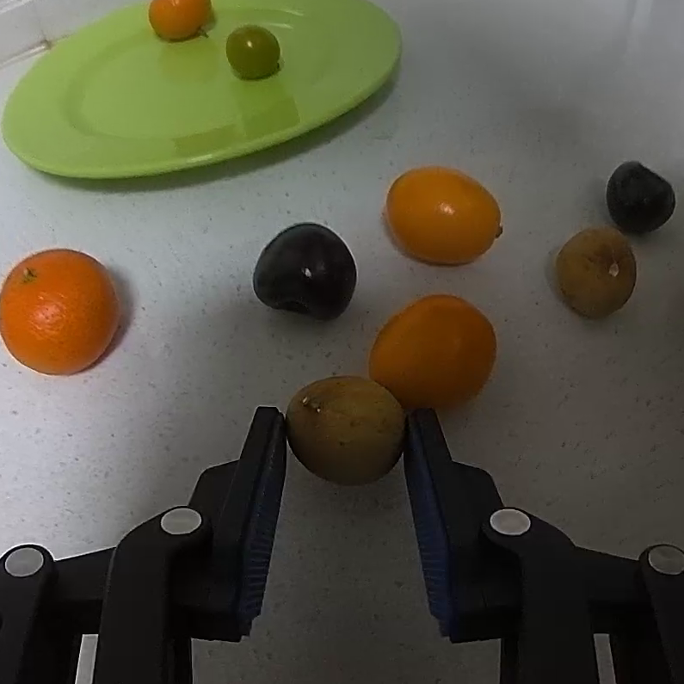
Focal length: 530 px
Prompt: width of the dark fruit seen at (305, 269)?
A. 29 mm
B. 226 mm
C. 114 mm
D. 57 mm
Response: A

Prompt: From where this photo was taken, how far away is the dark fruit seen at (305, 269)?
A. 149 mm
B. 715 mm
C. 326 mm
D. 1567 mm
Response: A

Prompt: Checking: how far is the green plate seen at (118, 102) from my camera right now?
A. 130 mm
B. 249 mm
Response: B

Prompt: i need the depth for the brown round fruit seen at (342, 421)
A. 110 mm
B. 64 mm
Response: A

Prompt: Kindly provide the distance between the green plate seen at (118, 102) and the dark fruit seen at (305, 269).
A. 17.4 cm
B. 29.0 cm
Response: A

